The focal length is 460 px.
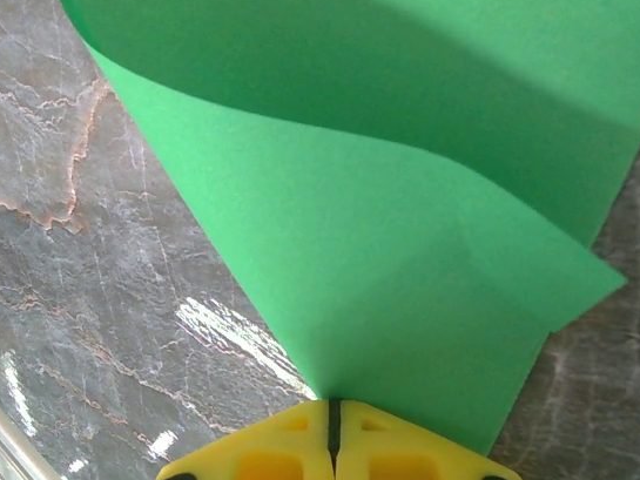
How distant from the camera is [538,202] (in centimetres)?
6.0

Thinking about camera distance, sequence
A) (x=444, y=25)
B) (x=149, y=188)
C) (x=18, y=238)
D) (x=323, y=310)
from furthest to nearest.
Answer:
(x=18, y=238), (x=149, y=188), (x=323, y=310), (x=444, y=25)

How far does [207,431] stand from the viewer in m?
0.122

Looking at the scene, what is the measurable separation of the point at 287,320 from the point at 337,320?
0.041 feet

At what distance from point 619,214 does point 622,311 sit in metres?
0.013

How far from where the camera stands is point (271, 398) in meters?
0.104

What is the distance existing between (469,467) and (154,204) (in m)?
0.087

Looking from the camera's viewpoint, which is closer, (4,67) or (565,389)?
(565,389)

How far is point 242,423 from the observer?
4.43 inches

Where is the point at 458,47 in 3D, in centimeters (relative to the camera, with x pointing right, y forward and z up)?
(1.9, 6.1, 2.6)

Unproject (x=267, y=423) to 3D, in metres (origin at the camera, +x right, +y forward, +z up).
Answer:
(-0.009, 0.078, -0.031)

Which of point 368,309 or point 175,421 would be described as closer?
point 368,309

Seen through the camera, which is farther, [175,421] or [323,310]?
[175,421]

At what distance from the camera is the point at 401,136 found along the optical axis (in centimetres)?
6.9

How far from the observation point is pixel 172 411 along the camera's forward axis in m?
0.130

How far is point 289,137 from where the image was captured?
8.0cm

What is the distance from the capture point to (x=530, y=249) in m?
0.062

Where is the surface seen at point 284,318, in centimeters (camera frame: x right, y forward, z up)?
(-0.7, 9.1, -1.6)

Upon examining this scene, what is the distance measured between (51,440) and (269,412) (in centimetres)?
13.6

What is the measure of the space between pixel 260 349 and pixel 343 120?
0.055 metres

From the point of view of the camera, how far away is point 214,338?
0.363ft

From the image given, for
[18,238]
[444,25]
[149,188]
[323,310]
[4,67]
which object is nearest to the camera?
[444,25]

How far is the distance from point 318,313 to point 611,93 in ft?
0.186
